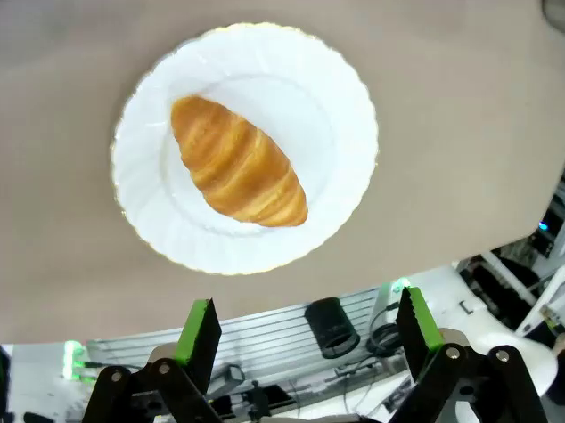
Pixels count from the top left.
Is the spot at pixel (150,103) more than 30 centimeters from where the picture was taken? (yes/no) no
depth from camera for the spot at pixel (104,120) ~21.0 centimeters
Is the spot at pixel (301,274) more in the foreground than the spot at pixel (179,353)? (yes/no) no
From the spot at pixel (23,328), how far is the spot at pixel (104,120)? ~28.5 centimeters
Determine the distance from the spot at pixel (228,99) to the spot at pixel (463,48). ~24.2 centimeters
